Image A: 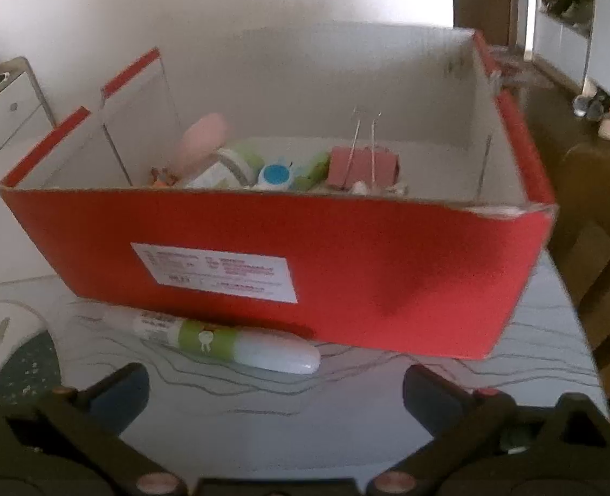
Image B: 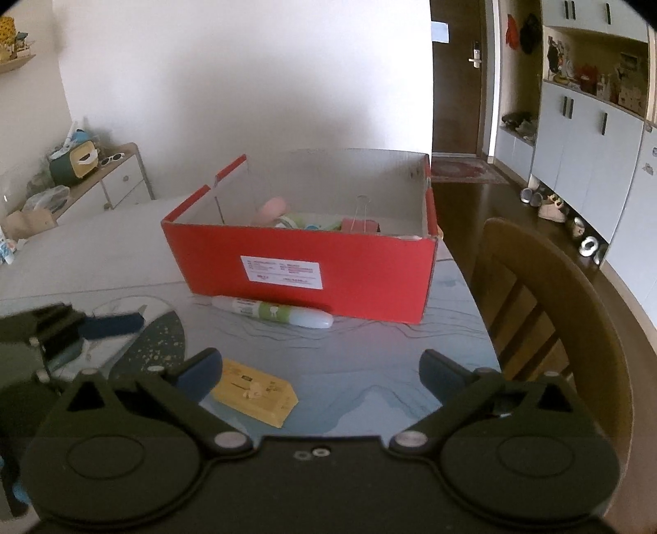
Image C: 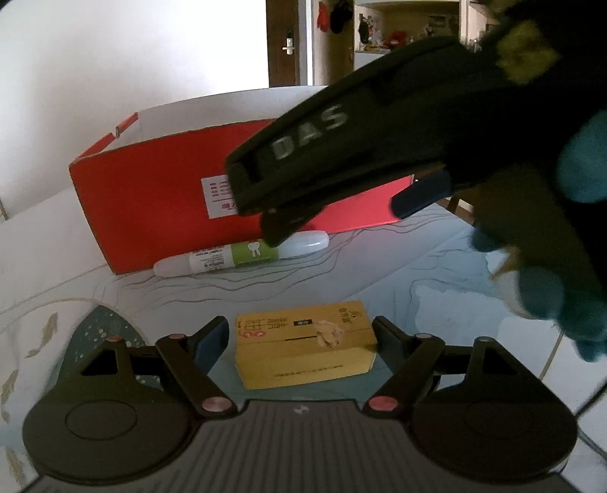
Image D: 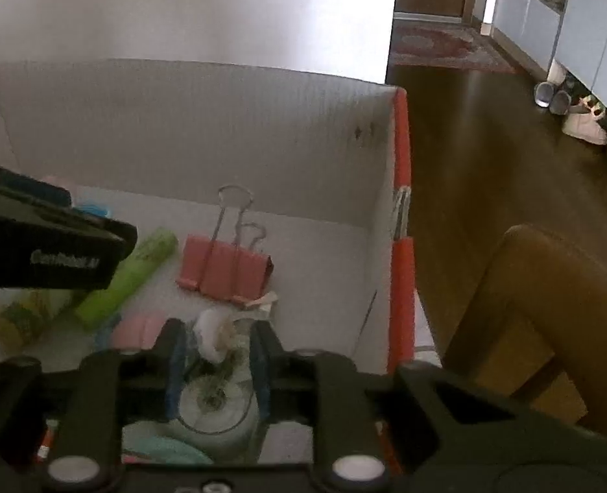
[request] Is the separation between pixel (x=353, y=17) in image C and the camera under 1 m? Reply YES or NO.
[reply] NO
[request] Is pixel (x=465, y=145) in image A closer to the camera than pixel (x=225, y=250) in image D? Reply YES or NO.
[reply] NO
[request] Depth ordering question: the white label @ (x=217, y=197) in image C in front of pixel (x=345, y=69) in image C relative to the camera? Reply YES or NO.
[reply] YES
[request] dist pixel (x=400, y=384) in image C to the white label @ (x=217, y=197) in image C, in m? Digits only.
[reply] 0.166
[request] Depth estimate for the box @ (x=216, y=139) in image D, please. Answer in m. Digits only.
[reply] 0.283
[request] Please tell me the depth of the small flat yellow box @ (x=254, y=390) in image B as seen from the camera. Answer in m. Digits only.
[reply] 0.217
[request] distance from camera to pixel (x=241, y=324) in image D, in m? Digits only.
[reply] 0.242
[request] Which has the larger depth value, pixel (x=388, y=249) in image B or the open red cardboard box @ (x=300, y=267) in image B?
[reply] open red cardboard box @ (x=300, y=267) in image B
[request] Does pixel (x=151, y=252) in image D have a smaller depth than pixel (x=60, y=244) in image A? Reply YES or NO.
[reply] NO
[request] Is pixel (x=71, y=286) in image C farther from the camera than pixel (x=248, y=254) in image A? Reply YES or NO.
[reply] YES
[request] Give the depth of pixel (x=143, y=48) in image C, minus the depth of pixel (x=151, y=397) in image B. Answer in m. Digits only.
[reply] 0.628
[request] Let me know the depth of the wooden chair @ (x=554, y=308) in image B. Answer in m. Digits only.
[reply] 0.301
